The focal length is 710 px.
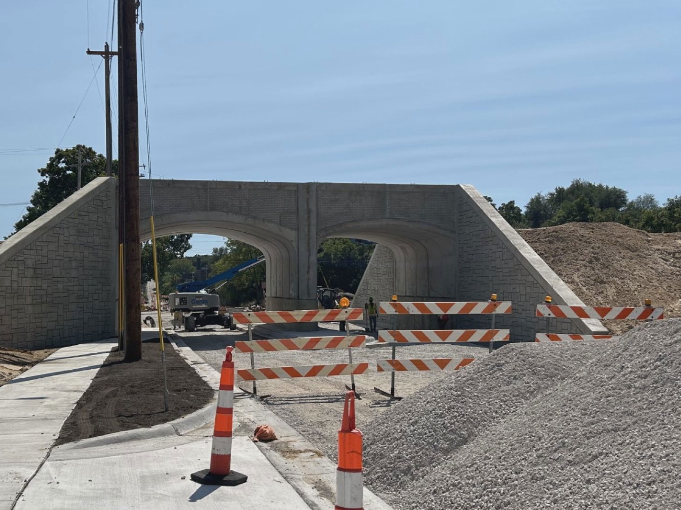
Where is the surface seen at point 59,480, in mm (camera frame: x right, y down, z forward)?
(-2608, 2092, 6439)

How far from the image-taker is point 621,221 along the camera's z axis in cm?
6471

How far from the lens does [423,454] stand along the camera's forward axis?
23.8 feet

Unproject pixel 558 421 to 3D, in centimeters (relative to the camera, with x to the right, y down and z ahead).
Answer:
(195, 150, 651)

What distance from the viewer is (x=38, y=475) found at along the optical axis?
6.56 metres

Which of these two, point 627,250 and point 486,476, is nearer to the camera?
point 486,476

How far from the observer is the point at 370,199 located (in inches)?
1231

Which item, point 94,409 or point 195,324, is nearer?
point 94,409

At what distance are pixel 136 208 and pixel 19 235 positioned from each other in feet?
30.6

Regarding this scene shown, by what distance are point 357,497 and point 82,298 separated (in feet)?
76.8

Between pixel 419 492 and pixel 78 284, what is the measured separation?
2172 centimetres

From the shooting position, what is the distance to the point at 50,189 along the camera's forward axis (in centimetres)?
5249

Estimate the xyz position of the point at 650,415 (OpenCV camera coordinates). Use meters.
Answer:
(2.54, 1.32, 5.97)

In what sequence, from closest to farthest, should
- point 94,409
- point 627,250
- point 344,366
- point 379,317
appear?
1. point 94,409
2. point 344,366
3. point 627,250
4. point 379,317

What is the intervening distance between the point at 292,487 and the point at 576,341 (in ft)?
18.2

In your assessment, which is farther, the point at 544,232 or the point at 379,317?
the point at 379,317

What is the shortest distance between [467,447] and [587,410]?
48.8 inches

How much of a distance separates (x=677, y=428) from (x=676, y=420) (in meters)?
0.13

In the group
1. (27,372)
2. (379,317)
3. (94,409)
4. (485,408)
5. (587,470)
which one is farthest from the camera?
(379,317)

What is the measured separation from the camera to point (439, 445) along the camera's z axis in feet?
24.2

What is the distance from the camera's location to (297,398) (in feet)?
39.3

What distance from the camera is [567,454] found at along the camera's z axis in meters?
5.89

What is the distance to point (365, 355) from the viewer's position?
767 inches
